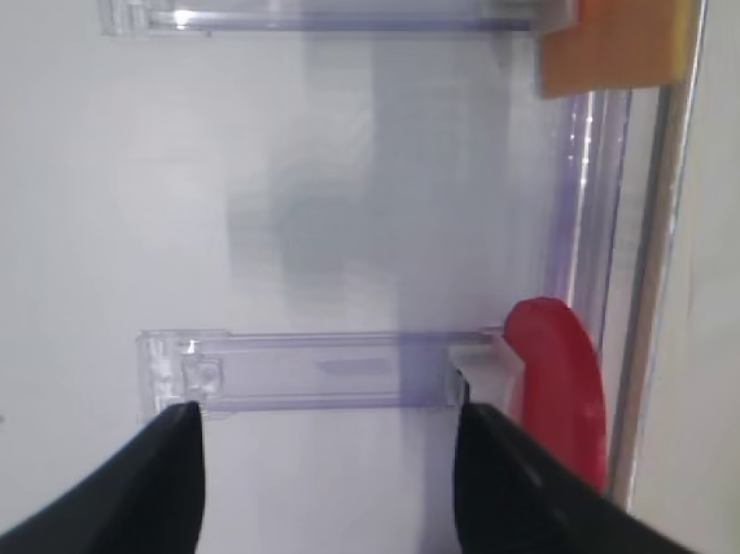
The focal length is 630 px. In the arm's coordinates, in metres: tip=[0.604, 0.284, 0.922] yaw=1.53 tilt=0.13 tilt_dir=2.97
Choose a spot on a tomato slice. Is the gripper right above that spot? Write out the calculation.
Tomato slice: pixel (557, 400)
Spot straight below the gripper: (320, 267)
Error right in the picture ≈ 0.074 m
Error up in the picture ≈ -0.029 m
Picture right, in the arm's axes = (cos(yaw), sin(yaw)) = (cos(1.53), sin(1.53)) = (0.041, 0.999)
Picture up, in the arm's axes = (-sin(yaw), cos(yaw)) = (-0.999, 0.041)
Move = error right × picture right + error up × picture up = 0.074 × (0.041, 0.999) + (-0.029) × (-0.999, 0.041) = (0.032, 0.073) m
New position = tip + move = (0.604, 0.284) + (0.032, 0.073) = (0.636, 0.357) m
Length of the move = √(0.032² + 0.073²) = 0.080 m
Lined up (within 0.02 m)? 0.080 ≥ 0.02, so no
